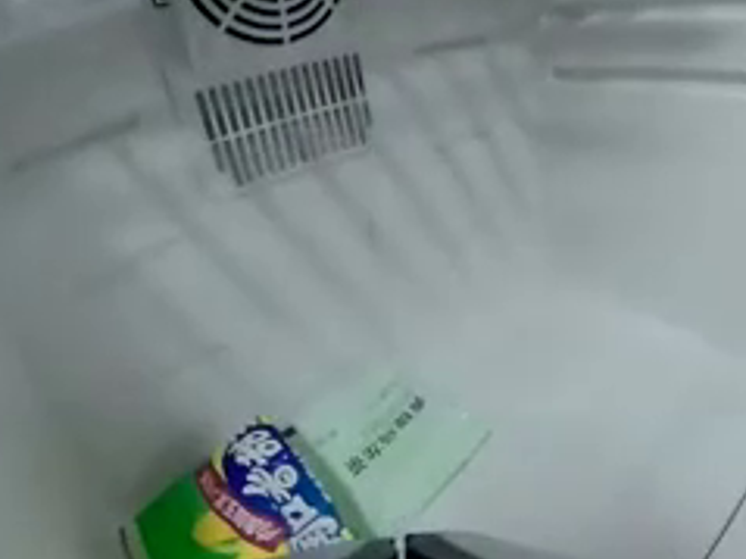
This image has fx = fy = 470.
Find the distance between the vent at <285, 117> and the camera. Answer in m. 0.195 m
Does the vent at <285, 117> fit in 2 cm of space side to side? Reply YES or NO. NO
